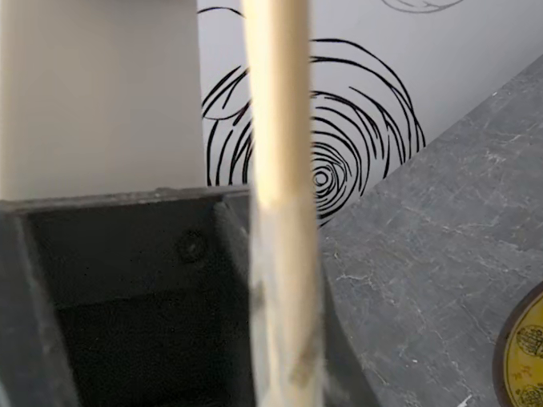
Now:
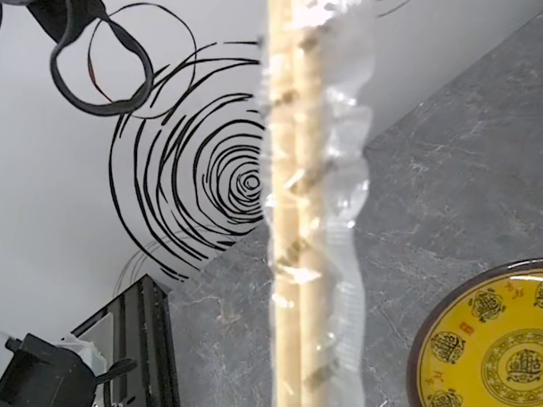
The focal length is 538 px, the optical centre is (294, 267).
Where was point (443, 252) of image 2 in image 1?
[525, 244]
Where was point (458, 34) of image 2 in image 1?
[532, 20]
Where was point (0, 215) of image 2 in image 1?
hidden
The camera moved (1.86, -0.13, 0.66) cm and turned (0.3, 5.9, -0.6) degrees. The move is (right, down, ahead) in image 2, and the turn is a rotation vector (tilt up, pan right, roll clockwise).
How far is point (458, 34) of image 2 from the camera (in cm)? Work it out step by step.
In image 1: (532, 20)
Lens distortion: small, but non-square pixels can throw off triangulation
Depth by eye ≈ 69.0 cm
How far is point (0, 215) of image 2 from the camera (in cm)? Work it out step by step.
In image 1: hidden, so can't triangulate
Depth by eye ≈ 64.2 cm
